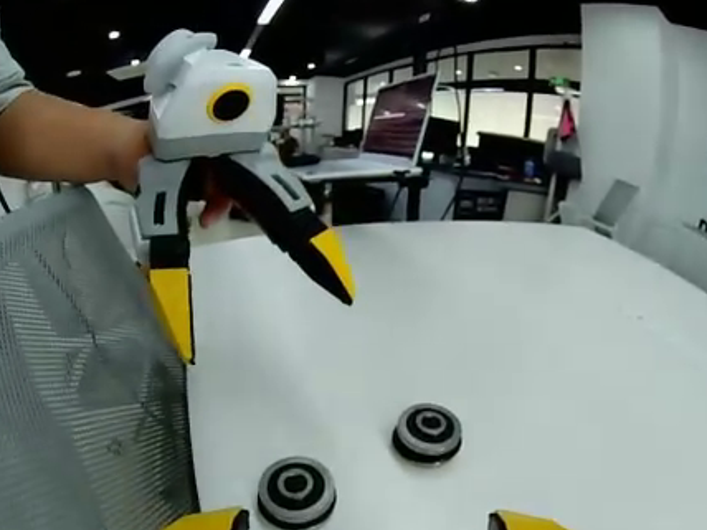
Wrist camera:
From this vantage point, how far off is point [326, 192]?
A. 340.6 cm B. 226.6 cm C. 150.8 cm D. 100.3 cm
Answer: A
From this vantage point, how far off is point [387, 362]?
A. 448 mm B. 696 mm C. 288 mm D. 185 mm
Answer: C
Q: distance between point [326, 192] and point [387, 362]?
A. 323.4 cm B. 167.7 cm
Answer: A
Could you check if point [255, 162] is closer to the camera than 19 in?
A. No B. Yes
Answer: B
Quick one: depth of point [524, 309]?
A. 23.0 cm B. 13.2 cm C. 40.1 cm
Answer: C
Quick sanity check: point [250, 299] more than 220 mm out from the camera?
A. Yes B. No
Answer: A
